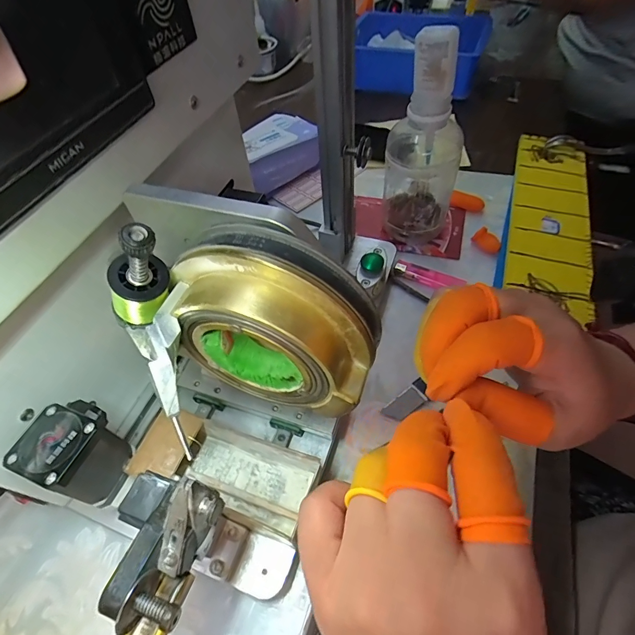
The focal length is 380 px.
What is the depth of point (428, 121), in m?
0.350
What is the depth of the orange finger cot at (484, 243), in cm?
43.9
